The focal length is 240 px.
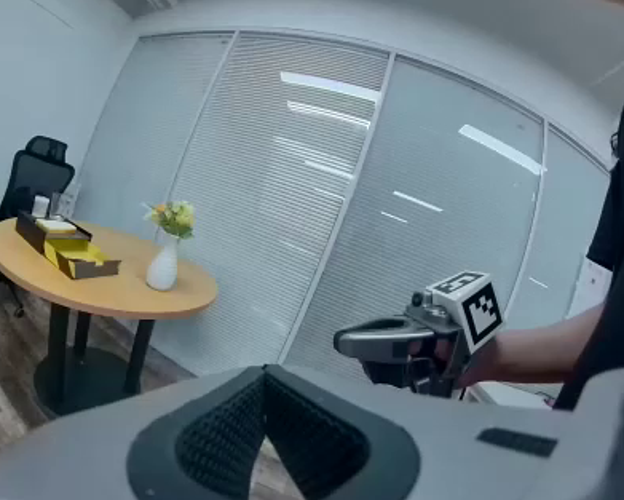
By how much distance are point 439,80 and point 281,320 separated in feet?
5.664

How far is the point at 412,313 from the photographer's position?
0.313m

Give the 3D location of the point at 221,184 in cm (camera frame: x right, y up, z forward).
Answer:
(-54.4, 40.4, 136.0)

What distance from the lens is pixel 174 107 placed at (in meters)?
1.380

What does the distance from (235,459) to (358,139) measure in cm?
143.9

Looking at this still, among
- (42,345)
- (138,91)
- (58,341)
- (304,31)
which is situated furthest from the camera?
(138,91)

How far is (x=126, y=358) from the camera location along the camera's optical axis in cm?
116.9

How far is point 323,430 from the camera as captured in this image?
0.071 m

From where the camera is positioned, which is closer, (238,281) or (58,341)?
(58,341)

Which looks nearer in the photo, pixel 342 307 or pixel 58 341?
pixel 58 341

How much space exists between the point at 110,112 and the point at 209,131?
1.124 meters

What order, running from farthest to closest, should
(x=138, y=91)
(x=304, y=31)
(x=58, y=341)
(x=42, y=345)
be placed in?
(x=138, y=91) → (x=304, y=31) → (x=42, y=345) → (x=58, y=341)

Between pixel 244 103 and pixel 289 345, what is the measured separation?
1518 millimetres

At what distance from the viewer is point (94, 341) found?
1.117 meters

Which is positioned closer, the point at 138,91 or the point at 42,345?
the point at 42,345

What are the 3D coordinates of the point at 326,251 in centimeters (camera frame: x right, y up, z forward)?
(7.8, -0.9, 130.8)

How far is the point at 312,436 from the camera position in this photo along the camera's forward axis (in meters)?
0.075

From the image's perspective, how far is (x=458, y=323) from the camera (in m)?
0.257

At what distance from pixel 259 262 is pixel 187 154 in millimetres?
876

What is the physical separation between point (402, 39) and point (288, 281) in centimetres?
171.8

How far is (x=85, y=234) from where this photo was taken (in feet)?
2.166

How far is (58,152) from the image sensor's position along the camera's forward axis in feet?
3.509

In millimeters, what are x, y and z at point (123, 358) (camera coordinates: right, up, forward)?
(-1152, -717, 1154)
